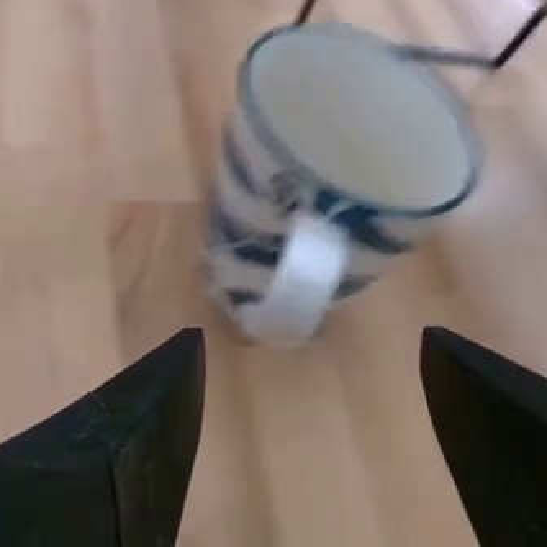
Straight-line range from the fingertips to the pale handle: 0.047 m.
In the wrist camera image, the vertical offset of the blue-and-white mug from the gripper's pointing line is 0.018 m up.
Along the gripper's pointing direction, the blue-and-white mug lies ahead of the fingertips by 0.054 m.
